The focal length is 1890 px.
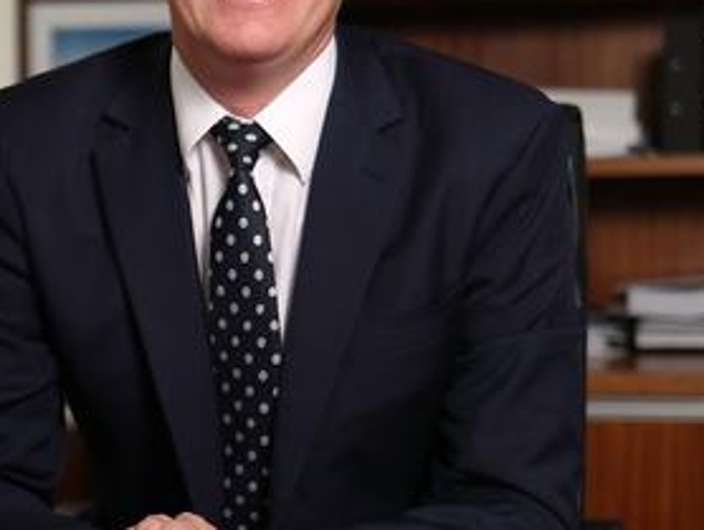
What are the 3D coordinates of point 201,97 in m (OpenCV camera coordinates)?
(-0.16, -0.18, 2.00)

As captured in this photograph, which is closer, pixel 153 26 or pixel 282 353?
pixel 282 353

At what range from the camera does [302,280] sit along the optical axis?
186cm

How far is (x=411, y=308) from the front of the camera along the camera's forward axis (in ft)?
6.20

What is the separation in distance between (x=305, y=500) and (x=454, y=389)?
0.19m

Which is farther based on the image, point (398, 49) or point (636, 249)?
point (636, 249)

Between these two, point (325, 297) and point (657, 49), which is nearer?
point (325, 297)

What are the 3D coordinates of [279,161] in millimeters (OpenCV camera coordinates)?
(-75, -108, 1969)

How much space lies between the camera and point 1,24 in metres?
4.24

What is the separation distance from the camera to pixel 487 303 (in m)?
1.89

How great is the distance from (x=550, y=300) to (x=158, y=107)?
0.46m

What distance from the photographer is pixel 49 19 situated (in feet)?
13.8

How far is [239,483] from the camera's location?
6.28 feet

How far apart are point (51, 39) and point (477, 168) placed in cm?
245

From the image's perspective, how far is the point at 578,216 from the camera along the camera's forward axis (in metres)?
2.58

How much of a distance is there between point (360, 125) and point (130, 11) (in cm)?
232

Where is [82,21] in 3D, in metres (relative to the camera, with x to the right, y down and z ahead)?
(-0.60, -0.55, 4.20)

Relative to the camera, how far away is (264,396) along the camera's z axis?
6.20 ft

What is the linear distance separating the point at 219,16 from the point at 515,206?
0.36m

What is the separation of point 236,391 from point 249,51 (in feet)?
1.14

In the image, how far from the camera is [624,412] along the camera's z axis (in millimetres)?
3407
